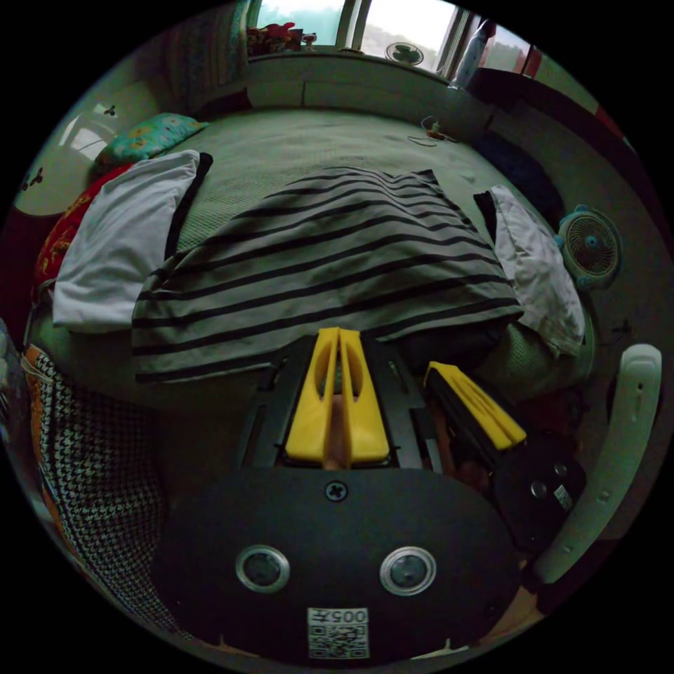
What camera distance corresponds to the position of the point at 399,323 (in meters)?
0.246

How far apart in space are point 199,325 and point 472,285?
39.8 cm

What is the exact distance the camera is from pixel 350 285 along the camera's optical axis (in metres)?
0.267

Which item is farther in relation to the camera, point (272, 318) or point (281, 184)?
point (281, 184)

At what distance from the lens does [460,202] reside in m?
0.406

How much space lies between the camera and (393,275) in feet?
0.817

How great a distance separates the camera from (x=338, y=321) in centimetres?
26.3

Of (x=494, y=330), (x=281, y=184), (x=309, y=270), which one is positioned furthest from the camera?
(x=281, y=184)

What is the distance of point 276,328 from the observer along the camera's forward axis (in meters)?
0.258

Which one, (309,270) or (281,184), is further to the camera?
(281,184)

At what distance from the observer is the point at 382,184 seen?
336mm

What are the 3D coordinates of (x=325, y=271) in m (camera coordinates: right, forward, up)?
(-0.022, 0.275, 0.103)

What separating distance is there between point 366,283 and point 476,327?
0.157 metres

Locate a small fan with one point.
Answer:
(589, 246)

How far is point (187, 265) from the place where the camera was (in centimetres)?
24.6

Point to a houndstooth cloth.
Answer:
(91, 464)

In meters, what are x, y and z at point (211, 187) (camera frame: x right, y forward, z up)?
(-0.325, 0.337, 0.392)

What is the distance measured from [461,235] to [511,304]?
143mm

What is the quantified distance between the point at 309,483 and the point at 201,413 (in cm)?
29.2
